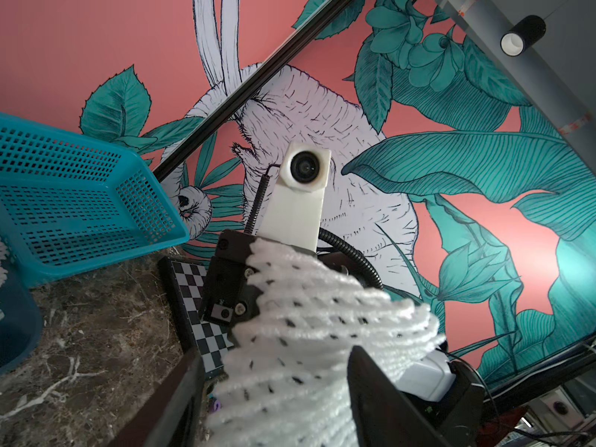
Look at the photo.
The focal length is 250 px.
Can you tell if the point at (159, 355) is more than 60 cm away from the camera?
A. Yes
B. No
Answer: B
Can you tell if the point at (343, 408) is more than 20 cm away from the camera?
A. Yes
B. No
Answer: B
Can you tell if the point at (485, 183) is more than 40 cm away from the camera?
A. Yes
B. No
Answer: A
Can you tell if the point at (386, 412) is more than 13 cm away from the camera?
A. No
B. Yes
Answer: A
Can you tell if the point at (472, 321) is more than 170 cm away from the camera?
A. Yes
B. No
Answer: B
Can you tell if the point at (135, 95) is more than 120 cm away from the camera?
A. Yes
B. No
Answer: B
